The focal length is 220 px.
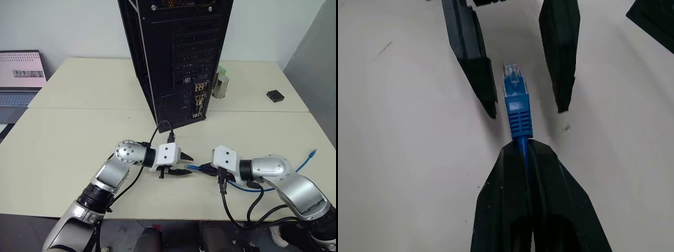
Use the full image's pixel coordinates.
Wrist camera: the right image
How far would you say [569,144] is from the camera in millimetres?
155

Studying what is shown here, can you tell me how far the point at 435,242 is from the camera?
4.79 inches

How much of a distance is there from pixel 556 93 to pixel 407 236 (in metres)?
0.114

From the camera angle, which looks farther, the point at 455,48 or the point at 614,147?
the point at 614,147

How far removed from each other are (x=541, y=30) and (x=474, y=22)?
0.045 m

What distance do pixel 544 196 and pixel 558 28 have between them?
8.2 cm

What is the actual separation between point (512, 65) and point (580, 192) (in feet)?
0.224

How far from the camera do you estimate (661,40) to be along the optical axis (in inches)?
8.26

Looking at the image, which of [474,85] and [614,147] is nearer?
[474,85]

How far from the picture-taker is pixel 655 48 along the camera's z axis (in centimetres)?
21.6

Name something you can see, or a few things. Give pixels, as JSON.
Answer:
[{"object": "blue ethernet cable", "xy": [518, 110]}]

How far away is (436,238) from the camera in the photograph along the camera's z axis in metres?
0.123

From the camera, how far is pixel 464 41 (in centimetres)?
10.5

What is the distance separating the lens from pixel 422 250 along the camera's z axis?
119mm

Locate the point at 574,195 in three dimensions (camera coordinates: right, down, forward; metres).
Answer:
(0.020, 0.020, 0.065)

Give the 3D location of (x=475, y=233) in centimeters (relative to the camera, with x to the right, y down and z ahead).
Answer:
(-0.8, 2.8, 5.8)

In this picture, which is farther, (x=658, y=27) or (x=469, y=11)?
(x=658, y=27)

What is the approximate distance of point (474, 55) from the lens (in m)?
0.106
